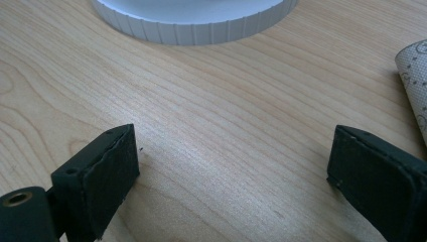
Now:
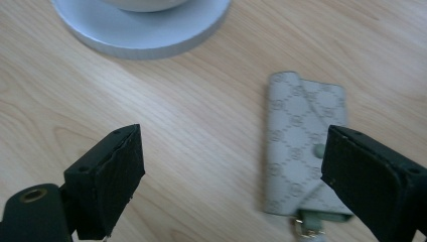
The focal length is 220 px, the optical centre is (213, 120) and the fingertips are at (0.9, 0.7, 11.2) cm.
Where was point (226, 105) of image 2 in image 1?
[333, 100]
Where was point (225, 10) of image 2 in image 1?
out of view
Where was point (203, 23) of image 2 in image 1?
out of view
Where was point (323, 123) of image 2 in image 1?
out of view
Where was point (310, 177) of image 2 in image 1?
out of view
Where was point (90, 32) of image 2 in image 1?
[128, 9]
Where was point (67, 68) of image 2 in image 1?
[96, 59]
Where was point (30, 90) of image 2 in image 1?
[43, 89]
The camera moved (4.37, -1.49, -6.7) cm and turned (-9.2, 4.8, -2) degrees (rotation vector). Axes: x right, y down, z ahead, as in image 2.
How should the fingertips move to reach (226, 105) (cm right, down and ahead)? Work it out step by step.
Match in image 1: (333, 100)
Lens distortion: small
Corrected for the turn = (333, 100) rotated by (9.2, -4.8, 2) degrees = (314, 69)
Parallax in x = 314 - 226 = 88 px
Pixels from centre = 314 - 213 = 101 px
Depth = (focal length * move right - pixels from centre * move ahead) / parallax = (220 * 4.37 - 101 * (-6.7)) / 88 = (961.4 - (-676.7)) / 88 = 1638.1 / 88 = 18.6 cm
Right of the camera = (x - centre x) * depth / focal length = (226 - 213) * 18.6 / 220 = 1.1 cm
Down from the camera = (y - centre y) * depth / focal length = (105 - 120) * 18.6 / 220 = -1.3 cm
Offset = (right, down, depth) - fingertips = (1.1, -1.3, 18.6) - (0.9, 0.7, 11.2) = (0.2, -2.0, 7.4) cm
Between the fingers? no
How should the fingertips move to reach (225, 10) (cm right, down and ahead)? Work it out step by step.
Match in image 1: out of view, so can't triangulate
Estimated depth ≈ 20.3 cm
Right of the camera = (x - centre x) * depth / focal length = (225 - 213) * 20.3 / 220 = 1.1 cm
Down from the camera = (y - centre y) * depth / focal length = (10 - 120) * 20.3 / 220 = -10.2 cm
Offset = (right, down, depth) - fingertips = (1.1, -10.2, 20.3) - (0.9, 0.7, 11.2) = (0.2, -10.9, 9.1) cm
Between the fingers? no
